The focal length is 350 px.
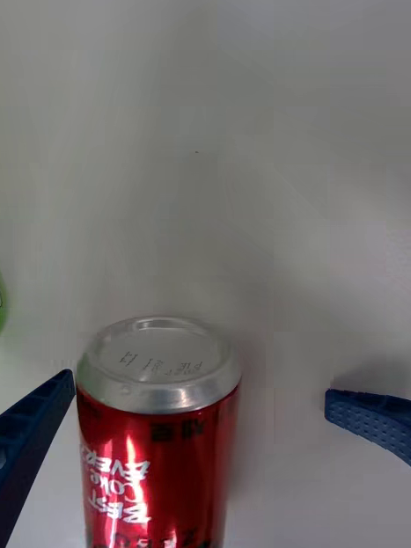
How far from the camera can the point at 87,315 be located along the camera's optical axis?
146 millimetres

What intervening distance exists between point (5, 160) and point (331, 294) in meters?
0.135

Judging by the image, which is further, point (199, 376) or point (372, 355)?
point (372, 355)

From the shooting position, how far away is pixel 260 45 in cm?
10.6

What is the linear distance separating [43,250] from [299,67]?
11.6cm

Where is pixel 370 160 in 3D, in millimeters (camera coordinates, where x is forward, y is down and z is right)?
(108, -35, 52)

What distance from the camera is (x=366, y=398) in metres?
0.118

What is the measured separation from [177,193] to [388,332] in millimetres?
89

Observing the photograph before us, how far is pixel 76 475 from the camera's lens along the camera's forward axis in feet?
0.573

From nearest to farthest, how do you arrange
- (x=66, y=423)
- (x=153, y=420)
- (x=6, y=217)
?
(x=153, y=420)
(x=6, y=217)
(x=66, y=423)

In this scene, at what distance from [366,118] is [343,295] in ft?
0.187

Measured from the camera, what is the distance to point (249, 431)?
5.68 inches

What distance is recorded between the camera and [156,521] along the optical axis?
98mm

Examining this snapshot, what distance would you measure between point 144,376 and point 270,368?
0.056 metres

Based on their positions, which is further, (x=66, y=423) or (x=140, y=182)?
(x=66, y=423)

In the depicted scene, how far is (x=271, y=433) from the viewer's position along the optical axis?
14.2 centimetres

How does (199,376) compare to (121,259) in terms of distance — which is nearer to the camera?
(199,376)

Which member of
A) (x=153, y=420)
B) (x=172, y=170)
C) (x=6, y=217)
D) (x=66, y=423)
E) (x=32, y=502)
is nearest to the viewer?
(x=153, y=420)

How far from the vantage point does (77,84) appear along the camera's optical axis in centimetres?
12.1

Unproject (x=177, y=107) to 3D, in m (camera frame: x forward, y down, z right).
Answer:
(0.116, -0.056, -0.010)

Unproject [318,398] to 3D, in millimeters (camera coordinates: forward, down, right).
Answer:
(133, 49, 44)

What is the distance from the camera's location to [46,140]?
5.10 inches
